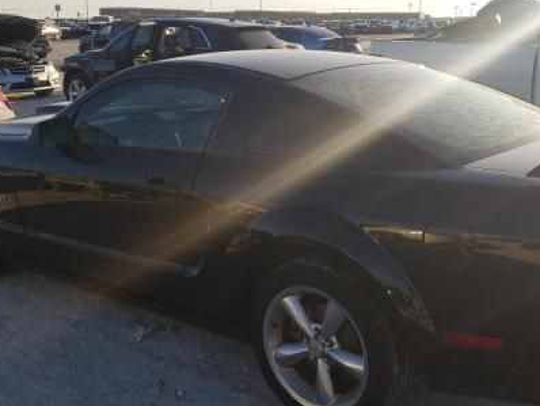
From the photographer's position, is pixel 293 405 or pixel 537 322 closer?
pixel 537 322

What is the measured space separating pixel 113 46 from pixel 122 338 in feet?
31.4

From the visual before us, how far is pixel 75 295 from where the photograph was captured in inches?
171

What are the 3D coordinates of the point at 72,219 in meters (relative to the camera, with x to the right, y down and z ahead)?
(-1.06, 0.09, 3.77)

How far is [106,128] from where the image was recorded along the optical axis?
3.75 meters

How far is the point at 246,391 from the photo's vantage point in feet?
10.3

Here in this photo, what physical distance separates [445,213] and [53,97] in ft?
49.6

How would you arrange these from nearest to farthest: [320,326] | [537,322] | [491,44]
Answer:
[537,322] → [320,326] → [491,44]

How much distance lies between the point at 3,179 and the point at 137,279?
1.32 m

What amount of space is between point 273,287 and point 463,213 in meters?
0.89

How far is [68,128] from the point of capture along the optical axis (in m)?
3.82

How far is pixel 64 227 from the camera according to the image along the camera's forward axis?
3830 millimetres

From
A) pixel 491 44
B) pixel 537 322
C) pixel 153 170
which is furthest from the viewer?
pixel 491 44

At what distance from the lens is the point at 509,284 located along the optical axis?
7.39ft

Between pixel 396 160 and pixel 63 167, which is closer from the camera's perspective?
pixel 396 160

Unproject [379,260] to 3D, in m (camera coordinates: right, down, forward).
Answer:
(0.41, 0.21, 2.49)

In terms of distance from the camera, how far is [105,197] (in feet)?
11.6

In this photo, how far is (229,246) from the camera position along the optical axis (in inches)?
118

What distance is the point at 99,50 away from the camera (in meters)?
13.1

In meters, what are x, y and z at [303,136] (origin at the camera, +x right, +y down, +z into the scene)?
(0.14, -0.28, 2.89)

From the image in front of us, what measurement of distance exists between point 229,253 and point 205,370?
0.72 m

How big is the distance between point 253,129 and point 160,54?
8.52m

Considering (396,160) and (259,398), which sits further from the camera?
(259,398)
